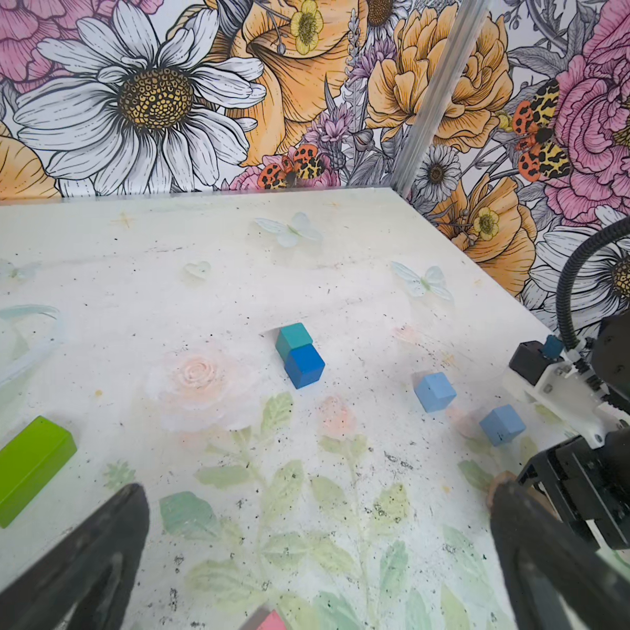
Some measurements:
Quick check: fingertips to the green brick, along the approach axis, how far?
11.2 centimeters
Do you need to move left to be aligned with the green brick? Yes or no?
yes
